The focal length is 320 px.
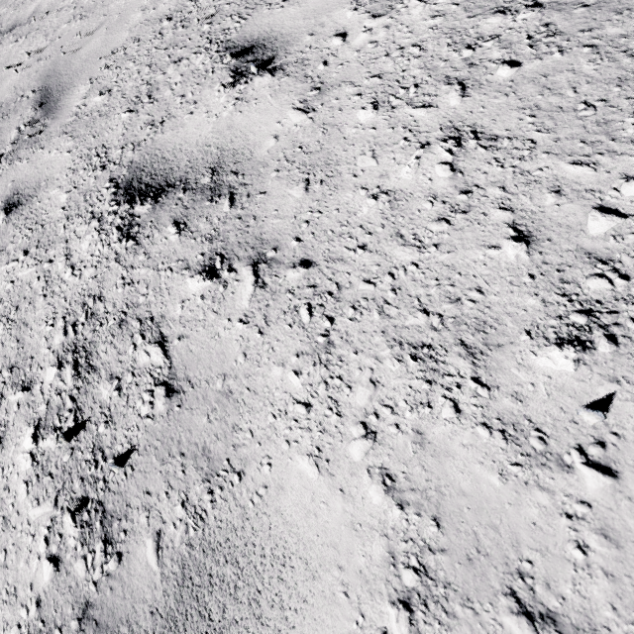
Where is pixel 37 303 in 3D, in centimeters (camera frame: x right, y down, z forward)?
(-157, -7, 178)

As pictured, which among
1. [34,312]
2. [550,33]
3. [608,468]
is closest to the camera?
[608,468]

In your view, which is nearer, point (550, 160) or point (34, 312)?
point (550, 160)

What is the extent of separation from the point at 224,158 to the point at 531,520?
1.89 m

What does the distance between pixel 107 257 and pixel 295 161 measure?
1.12 metres

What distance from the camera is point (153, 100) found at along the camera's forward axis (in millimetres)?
2203

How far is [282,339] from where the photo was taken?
1160 mm

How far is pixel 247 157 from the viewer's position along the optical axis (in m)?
1.60

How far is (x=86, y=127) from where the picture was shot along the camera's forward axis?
242 centimetres

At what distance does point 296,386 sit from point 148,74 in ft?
8.96

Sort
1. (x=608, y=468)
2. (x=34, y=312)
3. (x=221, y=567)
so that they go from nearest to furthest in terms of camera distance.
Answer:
(x=608, y=468) < (x=221, y=567) < (x=34, y=312)

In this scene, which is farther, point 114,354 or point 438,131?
point 114,354

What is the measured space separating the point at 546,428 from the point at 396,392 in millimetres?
380

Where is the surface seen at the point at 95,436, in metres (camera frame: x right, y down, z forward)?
(-0.92, 0.50, 1.32)

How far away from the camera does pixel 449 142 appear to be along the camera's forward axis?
1.20 m

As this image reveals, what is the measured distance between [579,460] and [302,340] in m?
0.82

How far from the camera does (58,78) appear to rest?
3088 millimetres

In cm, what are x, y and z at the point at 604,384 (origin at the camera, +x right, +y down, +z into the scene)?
(72, 17, 80)

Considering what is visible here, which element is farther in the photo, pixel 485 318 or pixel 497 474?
pixel 485 318

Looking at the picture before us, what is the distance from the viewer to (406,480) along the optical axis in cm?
88

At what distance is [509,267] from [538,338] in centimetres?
23

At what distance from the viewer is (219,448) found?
43.5 inches

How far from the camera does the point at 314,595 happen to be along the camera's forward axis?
87 cm
